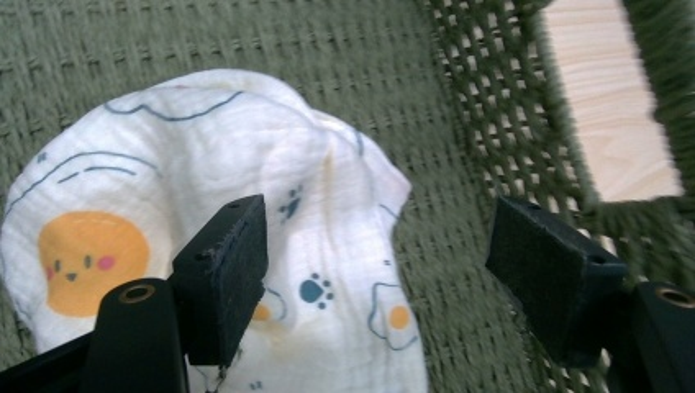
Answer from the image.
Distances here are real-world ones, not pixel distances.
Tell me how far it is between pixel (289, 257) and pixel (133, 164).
2.7 inches
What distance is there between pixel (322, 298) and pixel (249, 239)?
2.7 inches
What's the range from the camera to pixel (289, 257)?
5.7 inches
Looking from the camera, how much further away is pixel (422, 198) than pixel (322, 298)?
1.7 inches
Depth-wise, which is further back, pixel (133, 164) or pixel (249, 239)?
Pixel (133, 164)
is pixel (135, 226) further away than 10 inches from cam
No
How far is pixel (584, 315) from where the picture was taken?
2.7 inches
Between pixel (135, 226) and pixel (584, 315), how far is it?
5.4 inches
